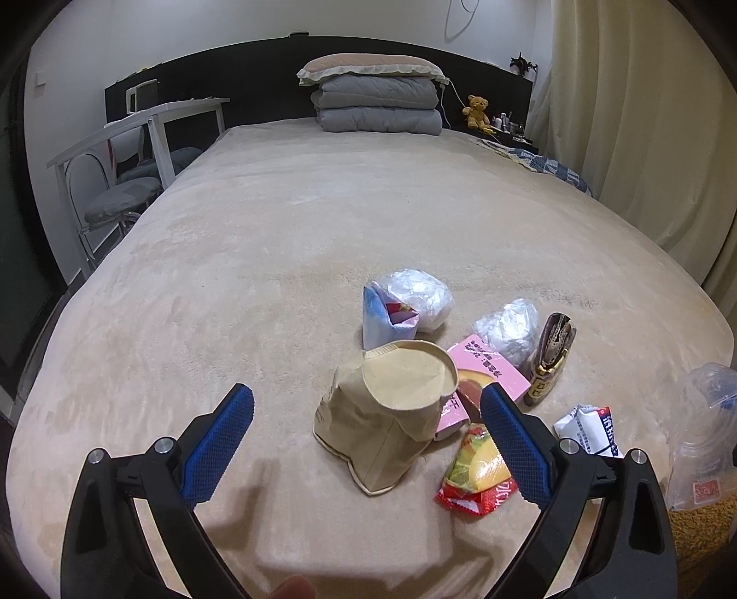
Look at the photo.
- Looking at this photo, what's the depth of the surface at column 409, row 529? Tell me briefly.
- 4.9in.
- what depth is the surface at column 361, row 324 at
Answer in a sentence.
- Its depth is about 9.0in.
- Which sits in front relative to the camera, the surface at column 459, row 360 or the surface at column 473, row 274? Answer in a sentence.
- The surface at column 459, row 360 sits closer.
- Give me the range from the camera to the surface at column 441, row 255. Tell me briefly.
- Roughly 12.3in from the viewpoint.
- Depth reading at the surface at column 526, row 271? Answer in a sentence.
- I'd say 12.2in.
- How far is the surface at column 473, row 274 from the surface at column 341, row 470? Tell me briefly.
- Somewhere around 9.1in.
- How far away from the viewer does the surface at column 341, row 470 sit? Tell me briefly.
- Maybe 5.8in.
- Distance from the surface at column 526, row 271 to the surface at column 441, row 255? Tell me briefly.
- Roughly 4.4in.
